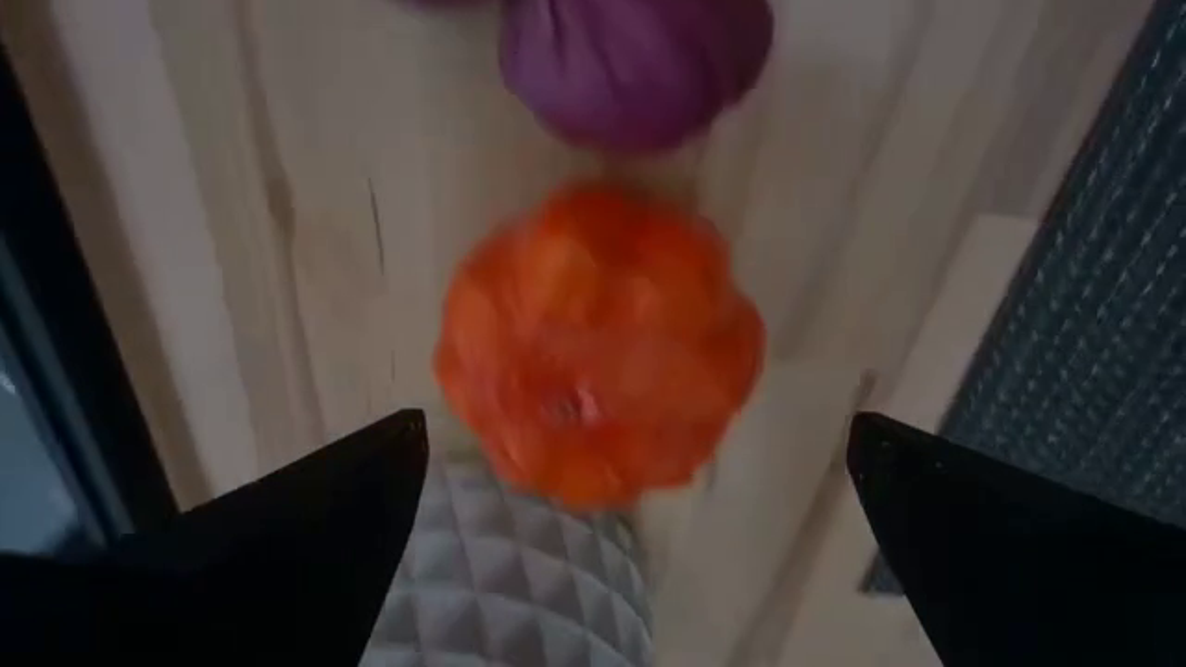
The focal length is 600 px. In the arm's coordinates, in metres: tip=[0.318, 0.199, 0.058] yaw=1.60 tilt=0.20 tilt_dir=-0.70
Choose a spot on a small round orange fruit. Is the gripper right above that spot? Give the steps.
Small round orange fruit: pixel (597, 343)
Where the gripper would land: (657, 391)
Gap right in the image ~ -0.013 m
Gap up in the image ~ 0.010 m
Image right, in the arm's axes = (cos(yaw), sin(yaw)) = (cos(1.60), sin(1.60)) = (-0.029, 1.000)
Image up, in the arm's axes = (-sin(yaw), cos(yaw)) = (-1.000, -0.029)
Move = gap right * image right + gap up * image up = -0.013 * (-0.029, 1.000) + 0.010 * (-1.000, -0.029) = (-0.010, -0.013) m
Goal = tip + move = (0.318, 0.199) + (-0.010, -0.013) = (0.308, 0.186) m
Length of the move = sqrt((-0.010)**2 + (-0.013)**2) = 0.016 m
Lined up (within 0.02 m)? 0.016 < 0.02, so yes
